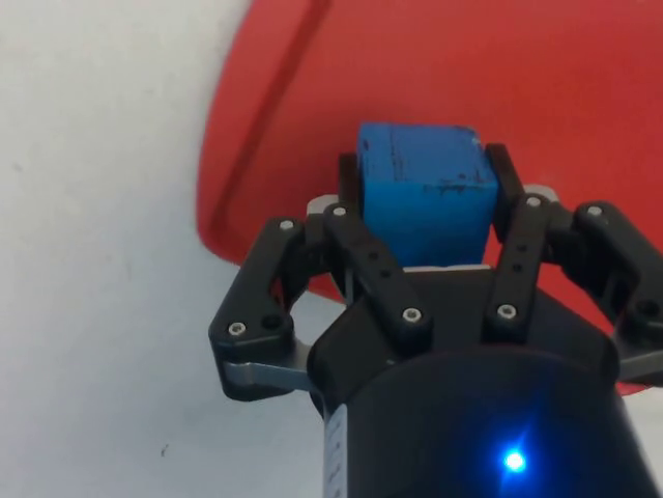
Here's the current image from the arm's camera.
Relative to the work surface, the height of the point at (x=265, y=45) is 0.027 metres.
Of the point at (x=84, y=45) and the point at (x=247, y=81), the point at (x=247, y=81) is higher.
